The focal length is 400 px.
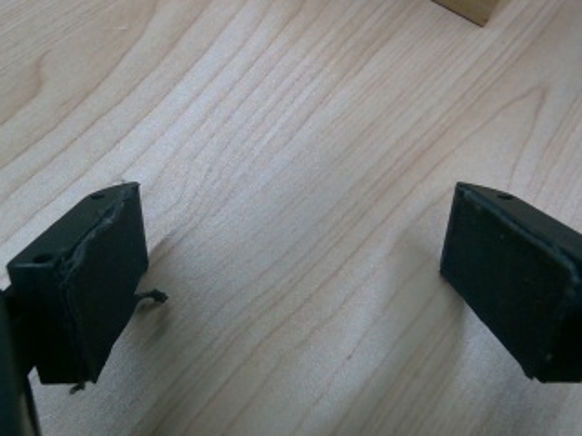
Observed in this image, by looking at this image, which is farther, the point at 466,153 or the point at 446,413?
the point at 466,153

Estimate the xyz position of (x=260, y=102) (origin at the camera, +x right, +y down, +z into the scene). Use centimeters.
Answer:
(-1.0, -3.6, 12.3)

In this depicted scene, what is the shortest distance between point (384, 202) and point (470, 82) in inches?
2.17

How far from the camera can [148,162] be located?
11.2cm

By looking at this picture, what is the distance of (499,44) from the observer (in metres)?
0.139

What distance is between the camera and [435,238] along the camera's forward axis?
107 millimetres

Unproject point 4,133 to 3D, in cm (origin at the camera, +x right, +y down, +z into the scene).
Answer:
(-8.7, -2.6, 11.3)

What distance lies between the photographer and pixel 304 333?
9.5 cm

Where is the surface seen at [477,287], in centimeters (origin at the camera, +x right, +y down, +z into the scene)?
(3.7, 1.4, 8.1)

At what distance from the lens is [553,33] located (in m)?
0.143

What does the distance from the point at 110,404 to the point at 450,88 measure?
0.132 metres

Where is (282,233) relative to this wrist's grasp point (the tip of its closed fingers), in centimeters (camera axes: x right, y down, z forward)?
(0.0, 0.9, -0.2)

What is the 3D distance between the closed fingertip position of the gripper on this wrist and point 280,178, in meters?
0.008

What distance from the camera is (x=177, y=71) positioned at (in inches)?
5.00

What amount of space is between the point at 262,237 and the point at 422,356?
0.159ft

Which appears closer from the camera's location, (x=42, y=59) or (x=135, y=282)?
(x=135, y=282)

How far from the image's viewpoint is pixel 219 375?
0.090 m

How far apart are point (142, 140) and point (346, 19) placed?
84 mm

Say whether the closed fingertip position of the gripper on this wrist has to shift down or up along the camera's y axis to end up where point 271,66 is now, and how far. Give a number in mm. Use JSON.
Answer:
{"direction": "up", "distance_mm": 46}

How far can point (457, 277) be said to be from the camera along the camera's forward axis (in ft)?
0.318

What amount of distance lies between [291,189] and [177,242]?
34 mm

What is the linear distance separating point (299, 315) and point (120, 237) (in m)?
0.045

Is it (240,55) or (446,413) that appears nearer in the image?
(446,413)

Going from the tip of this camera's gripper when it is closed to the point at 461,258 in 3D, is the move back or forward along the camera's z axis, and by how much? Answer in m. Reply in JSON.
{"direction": "back", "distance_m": 0.021}

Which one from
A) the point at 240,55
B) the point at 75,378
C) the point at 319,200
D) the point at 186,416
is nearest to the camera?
the point at 75,378

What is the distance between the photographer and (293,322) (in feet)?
0.314

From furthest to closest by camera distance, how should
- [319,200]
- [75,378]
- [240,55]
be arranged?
1. [240,55]
2. [319,200]
3. [75,378]
